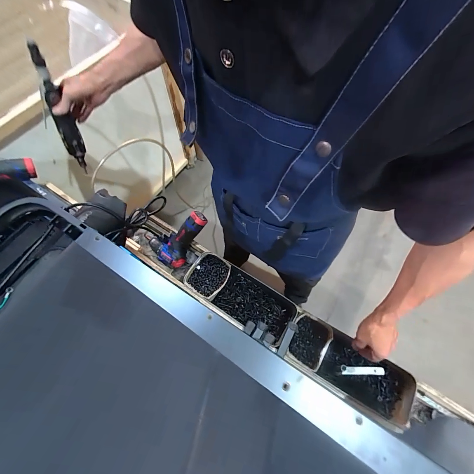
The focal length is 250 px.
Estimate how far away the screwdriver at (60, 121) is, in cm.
63.1
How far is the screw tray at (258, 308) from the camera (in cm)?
71.3
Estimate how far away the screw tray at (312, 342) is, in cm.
66.5
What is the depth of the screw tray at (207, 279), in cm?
73.2
